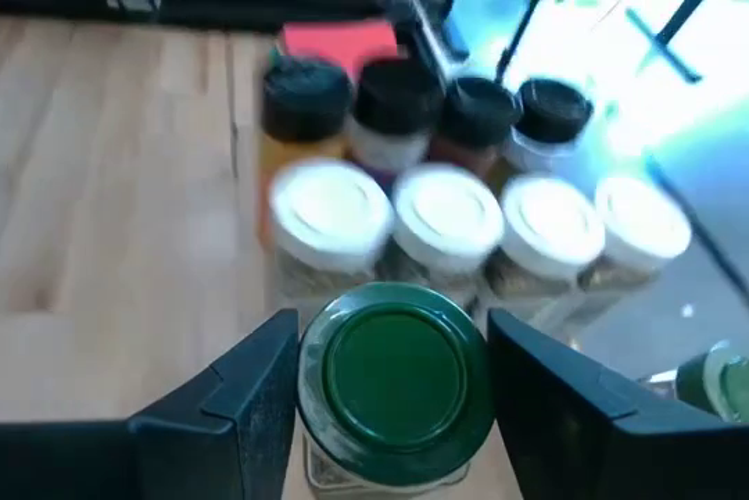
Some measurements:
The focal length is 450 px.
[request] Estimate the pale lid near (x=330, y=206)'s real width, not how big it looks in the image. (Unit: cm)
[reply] 4.5 cm
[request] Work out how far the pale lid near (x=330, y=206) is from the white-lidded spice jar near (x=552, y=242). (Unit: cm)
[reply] 8.9 cm
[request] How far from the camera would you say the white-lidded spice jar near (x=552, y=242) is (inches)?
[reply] 7.0 in
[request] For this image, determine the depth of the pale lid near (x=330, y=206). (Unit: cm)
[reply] 17.0 cm
